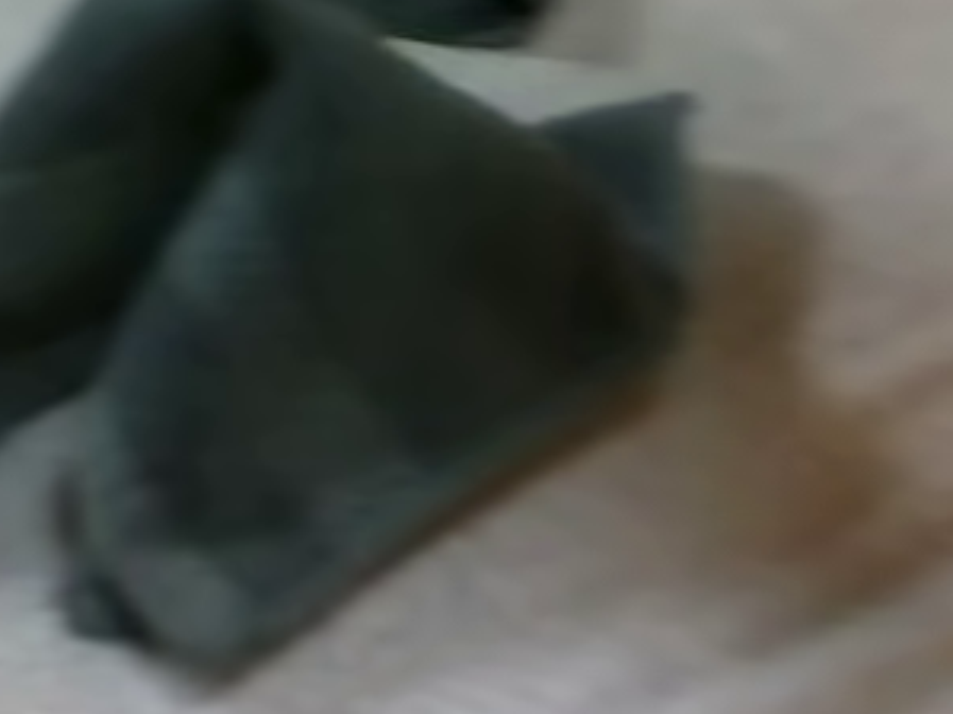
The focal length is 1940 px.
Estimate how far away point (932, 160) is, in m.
0.623
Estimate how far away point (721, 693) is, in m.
0.453
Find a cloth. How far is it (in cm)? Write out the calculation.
Position in the image: (326, 298)
Edge pixels: (155, 645), (346, 20)
Span in the image = √((346 − 155)² + (645 − 20)²) = 654 px
Real span ≈ 15.6 cm
Depth = focal length × real span ÷ span in the image = 1940 × 15.6 ÷ 654 = 46.3 cm
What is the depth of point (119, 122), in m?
0.476
